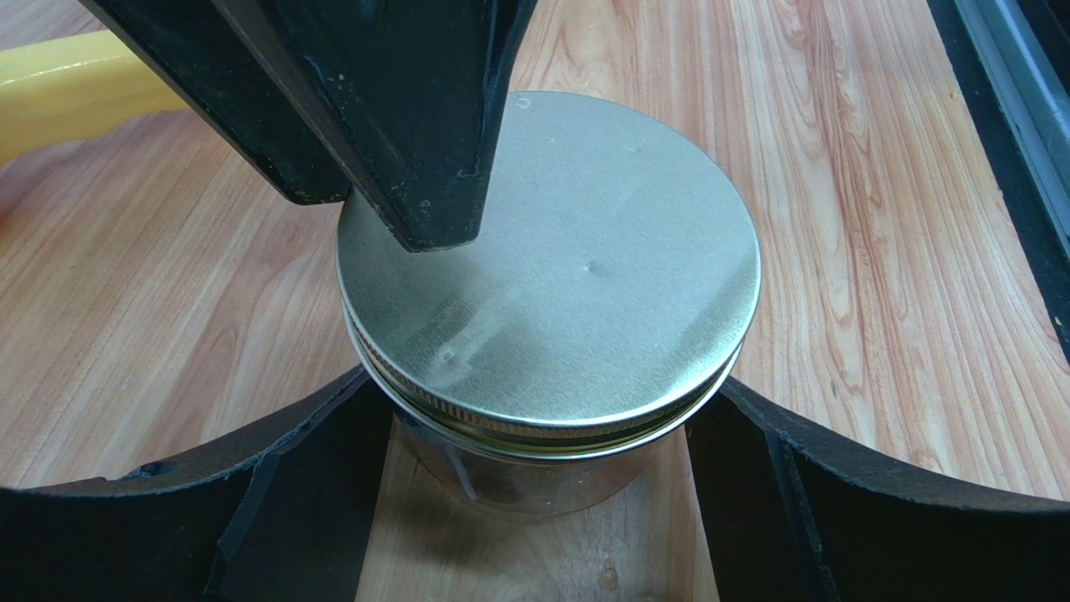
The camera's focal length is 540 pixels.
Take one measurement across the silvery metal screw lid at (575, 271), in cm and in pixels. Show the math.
Actual size ≈ 7.9 cm
Opposite edges: (390, 394), (724, 174)
Apparent size = √((724 − 390)² + (394 − 174)²) = 400 px
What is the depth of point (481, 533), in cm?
13.9
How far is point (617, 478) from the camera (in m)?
0.131
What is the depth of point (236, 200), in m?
0.188
